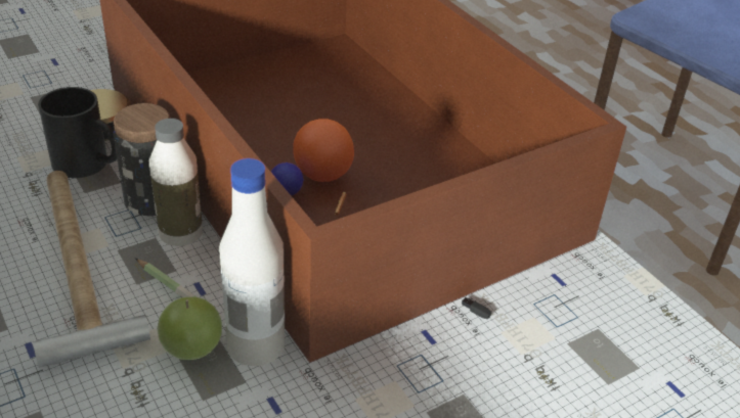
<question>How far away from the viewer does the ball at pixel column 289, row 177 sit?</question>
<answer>43 inches</answer>
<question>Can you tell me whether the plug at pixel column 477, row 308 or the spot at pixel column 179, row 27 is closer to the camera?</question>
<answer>the plug at pixel column 477, row 308</answer>
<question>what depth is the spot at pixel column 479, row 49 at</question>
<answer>45 inches</answer>
